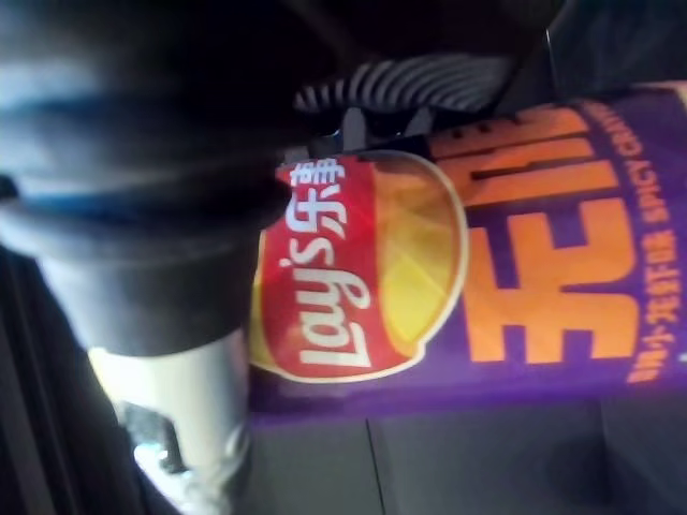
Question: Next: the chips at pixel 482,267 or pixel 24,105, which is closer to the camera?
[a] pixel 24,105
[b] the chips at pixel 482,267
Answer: [a]

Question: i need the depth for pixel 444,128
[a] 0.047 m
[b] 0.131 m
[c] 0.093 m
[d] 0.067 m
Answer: [c]

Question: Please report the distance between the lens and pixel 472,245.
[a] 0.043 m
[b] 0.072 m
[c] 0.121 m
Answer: [b]

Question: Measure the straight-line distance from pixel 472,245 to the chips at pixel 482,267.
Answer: 0.005 m

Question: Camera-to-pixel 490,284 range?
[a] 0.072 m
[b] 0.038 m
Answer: [a]

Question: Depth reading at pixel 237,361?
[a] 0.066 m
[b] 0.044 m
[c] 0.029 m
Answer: [a]

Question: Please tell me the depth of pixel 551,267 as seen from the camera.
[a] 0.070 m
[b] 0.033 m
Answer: [a]

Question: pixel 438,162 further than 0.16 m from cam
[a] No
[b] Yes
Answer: [a]

